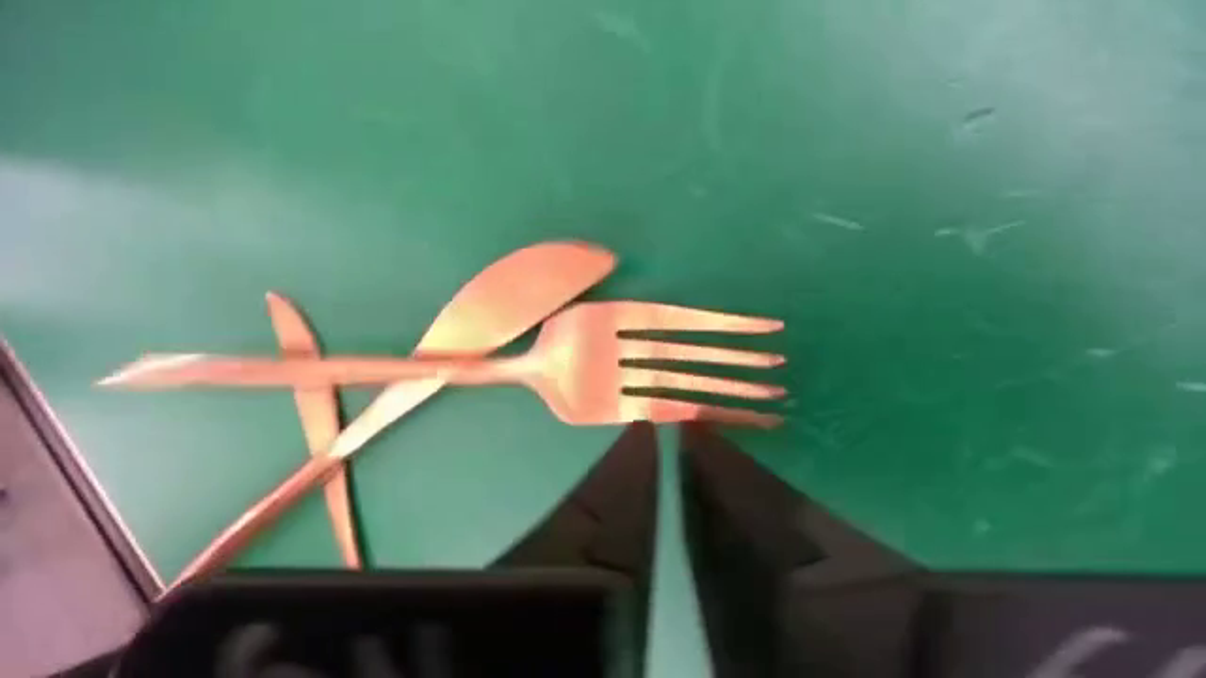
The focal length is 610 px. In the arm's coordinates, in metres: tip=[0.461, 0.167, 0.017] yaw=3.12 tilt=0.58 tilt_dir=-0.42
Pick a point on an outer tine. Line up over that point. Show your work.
Outer tine: at (726, 415)
Going straight down, the gripper lands at: (688, 434)
Gap right in the picture ≈ 0.008 m
Gap up in the picture ≈ 0.006 m
Picture right, in the arm's axes = (cos(yaw), sin(yaw)) = (cos(3.12), sin(3.12)) = (-1.000, 0.022)
Picture up, in the arm's axes = (-sin(yaw), cos(yaw)) = (-0.022, -1.000)
Move = gap right * picture right + gap up * picture up = 0.008 * (-1.000, 0.022) + 0.006 * (-0.022, -1.000) = (-0.008, -0.006) m
Goal = tip + move = (0.461, 0.167) + (-0.008, -0.006) = (0.453, 0.161) m
Length of the move = sqrt((-0.008)^2 + (-0.006)^2) = 0.010 m
Lined up before the move (within 0.02 m)? 0.010 < 0.02, so yes
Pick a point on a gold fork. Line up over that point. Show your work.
Gold fork: at (622, 362)
Going straight down, the gripper lands at: (688, 434)
Gap right in the picture ≈ -0.012 m
Gap up in the picture ≈ 0.014 m
Picture right, in the arm's axes = (cos(yaw), sin(yaw)) = (cos(3.12), sin(3.12)) = (-1.000, 0.022)
Picture up, in the arm's axes = (-sin(yaw), cos(yaw)) = (-0.022, -1.000)
Move = gap right * picture right + gap up * picture up = -0.012 * (-1.000, 0.022) + 0.014 * (-0.022, -1.000) = (0.012, -0.014) m
Goal = tip + move = (0.461, 0.167) + (0.012, -0.014) = (0.473, 0.153) m
Length of the move = sqrt(0.012^2 + (-0.014)^2) = 0.018 m
Lined up before the move (within 0.02 m)? 0.018 < 0.02, so yes
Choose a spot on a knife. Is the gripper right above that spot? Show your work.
Knife: at (494, 302)
Going straight down, the gripper lands at: (688, 434)
Gap right in the picture ≈ -0.040 m
Gap up in the picture ≈ 0.024 m
Picture right, in the arm's axes = (cos(yaw), sin(yaw)) = (cos(3.12), sin(3.12)) = (-1.000, 0.022)
Picture up, in the arm's axes = (-sin(yaw), cos(yaw)) = (-0.022, -1.000)
Move = gap right * picture right + gap up * picture up = -0.040 * (-1.000, 0.022) + 0.024 * (-0.022, -1.000) = (0.039, -0.025) m
Goal = tip + move = (0.461, 0.167) + (0.039, -0.025) = (0.500, 0.142) m
Length of the move = sqrt(0.039^2 + (-0.025)^2) = 0.046 m
Lined up (within 0.02 m)? 0.046 >= 0.02, so no
